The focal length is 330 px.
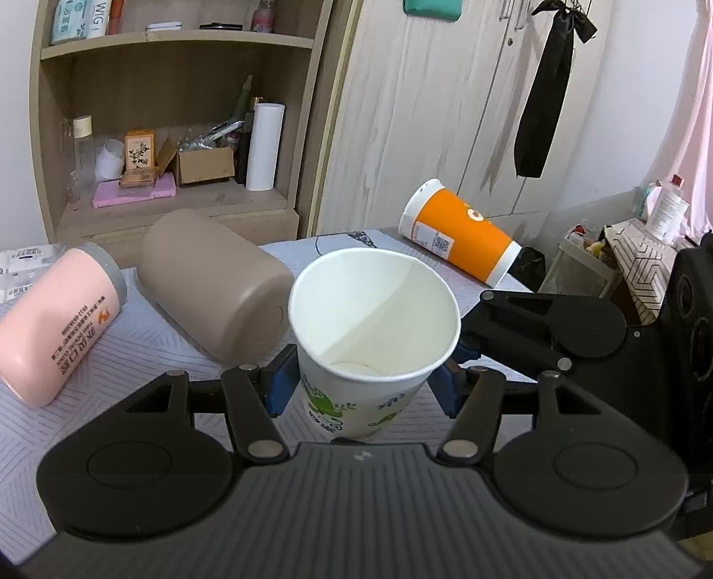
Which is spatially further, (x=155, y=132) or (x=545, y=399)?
(x=155, y=132)

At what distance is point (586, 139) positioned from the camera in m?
1.05

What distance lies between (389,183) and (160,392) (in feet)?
2.06

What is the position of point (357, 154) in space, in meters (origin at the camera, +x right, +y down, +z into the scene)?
(-0.004, -0.217, 0.573)

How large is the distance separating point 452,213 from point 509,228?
0.88m

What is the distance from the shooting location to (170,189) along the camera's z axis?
547 mm

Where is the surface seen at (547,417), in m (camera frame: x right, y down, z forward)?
(0.045, 0.034, 0.065)

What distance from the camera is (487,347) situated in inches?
6.15

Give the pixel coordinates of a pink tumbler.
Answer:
(58, 325)

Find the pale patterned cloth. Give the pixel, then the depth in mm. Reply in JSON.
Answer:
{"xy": [134, 356], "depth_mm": 185}

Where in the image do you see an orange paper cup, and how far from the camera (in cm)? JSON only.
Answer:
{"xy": [459, 236], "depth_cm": 35.6}

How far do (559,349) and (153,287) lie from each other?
0.24 m

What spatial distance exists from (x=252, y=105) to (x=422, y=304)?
61.0 cm

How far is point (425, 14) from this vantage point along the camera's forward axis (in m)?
0.44

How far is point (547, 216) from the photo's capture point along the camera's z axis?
127.6 cm

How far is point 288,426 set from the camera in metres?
0.18

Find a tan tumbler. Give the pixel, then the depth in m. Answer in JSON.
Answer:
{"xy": [214, 285], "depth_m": 0.177}

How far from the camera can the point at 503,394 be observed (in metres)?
0.08

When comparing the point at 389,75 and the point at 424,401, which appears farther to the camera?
the point at 389,75

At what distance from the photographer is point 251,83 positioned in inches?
25.65

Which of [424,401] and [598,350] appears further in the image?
[424,401]
